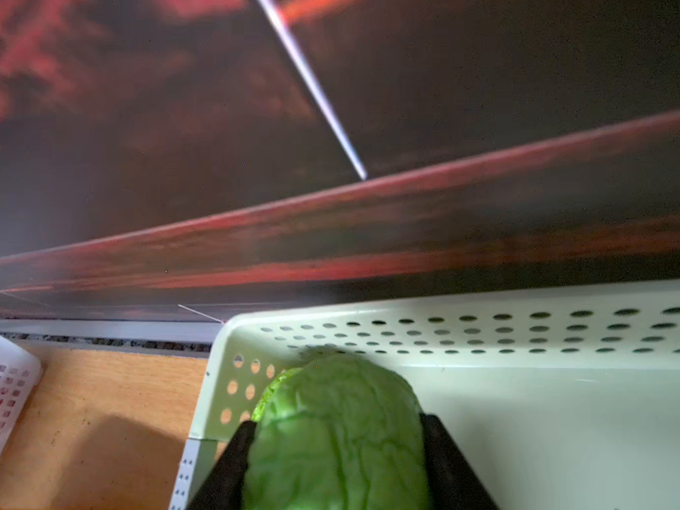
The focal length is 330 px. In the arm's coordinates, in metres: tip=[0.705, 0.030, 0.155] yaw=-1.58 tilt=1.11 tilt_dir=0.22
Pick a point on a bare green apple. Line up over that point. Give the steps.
Bare green apple: at (335, 447)
Where the gripper would land: (330, 436)
Offset right in the picture ≈ 0.010 m
Offset up in the picture ≈ -0.004 m
Picture right, in the arm's axes = (cos(yaw), sin(yaw)) = (cos(-1.58), sin(-1.58)) = (-0.009, -1.000)
Picture up, in the arm's axes = (-sin(yaw), cos(yaw)) = (1.000, -0.009)
Move = offset right × picture right + offset up × picture up = 0.010 × (-0.009, -1.000) + (-0.004) × (1.000, -0.009) = (-0.004, -0.010) m
Goal = tip + move = (0.705, 0.030) + (-0.004, -0.010) = (0.701, 0.020) m
Distance to move = √((-0.004)² + (-0.010)²) = 0.011 m
Lined up to begin with (within 0.02 m)? 0.011 < 0.02, so yes
